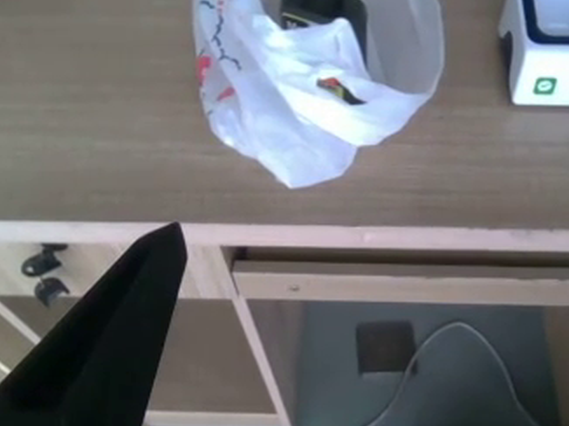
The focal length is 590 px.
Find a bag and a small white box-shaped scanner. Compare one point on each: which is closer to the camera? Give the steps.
Bag: pixel (281, 77), depth ≈ 36.6 cm
Small white box-shaped scanner: pixel (564, 23), depth ≈ 47.7 cm
Comparison: 36.6 < 47.7
Closer to the camera: bag
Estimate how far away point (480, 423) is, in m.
1.04
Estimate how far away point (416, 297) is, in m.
0.56
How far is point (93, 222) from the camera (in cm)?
44.1
